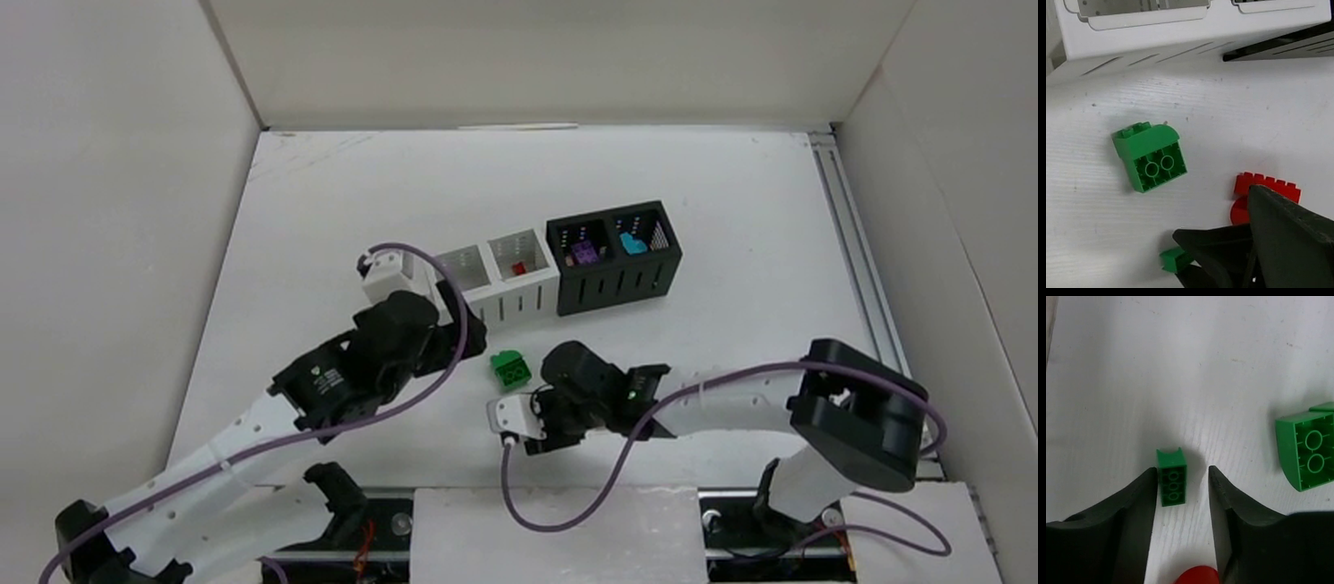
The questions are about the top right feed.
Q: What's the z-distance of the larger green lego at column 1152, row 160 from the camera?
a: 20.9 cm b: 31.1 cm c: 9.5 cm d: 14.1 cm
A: b
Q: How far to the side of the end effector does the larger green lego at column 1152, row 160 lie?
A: Right: 0.4 cm
